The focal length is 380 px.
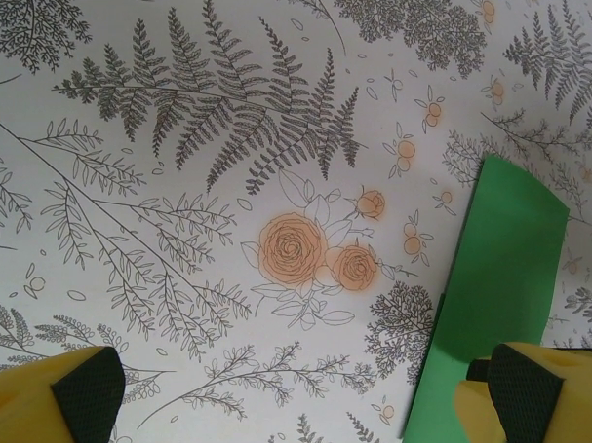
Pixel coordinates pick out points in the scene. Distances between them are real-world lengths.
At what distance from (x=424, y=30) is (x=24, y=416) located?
0.280 m

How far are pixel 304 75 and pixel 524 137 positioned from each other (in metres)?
0.176

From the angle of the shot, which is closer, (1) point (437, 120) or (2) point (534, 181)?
(1) point (437, 120)

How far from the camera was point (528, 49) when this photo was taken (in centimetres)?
28.6

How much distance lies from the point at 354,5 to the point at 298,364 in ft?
0.713

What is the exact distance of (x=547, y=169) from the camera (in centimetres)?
28.6

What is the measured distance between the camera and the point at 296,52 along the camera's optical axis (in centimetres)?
21.9

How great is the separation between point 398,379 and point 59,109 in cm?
23.4

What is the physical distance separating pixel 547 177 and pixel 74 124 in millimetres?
315

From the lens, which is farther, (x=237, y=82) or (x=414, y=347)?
(x=414, y=347)

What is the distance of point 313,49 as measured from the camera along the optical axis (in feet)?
0.730

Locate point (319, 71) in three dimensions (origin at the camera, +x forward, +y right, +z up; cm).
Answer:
(22.3, 1.4, 8.8)

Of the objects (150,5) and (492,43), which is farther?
(492,43)

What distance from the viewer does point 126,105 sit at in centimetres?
18.5

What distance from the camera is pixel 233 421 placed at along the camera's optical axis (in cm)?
19.5

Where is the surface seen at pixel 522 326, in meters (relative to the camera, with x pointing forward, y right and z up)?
(0.267, 0.161, -0.075)

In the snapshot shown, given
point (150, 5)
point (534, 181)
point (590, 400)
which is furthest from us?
point (534, 181)

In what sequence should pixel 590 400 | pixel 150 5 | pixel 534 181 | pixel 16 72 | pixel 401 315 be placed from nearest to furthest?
1. pixel 590 400
2. pixel 16 72
3. pixel 150 5
4. pixel 401 315
5. pixel 534 181

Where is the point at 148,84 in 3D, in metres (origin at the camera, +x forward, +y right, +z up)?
(0.190, -0.074, 0.069)

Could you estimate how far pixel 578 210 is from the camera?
0.296m

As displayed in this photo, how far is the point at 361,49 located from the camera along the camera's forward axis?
234 millimetres

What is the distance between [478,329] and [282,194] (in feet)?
0.531

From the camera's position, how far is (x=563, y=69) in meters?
0.298
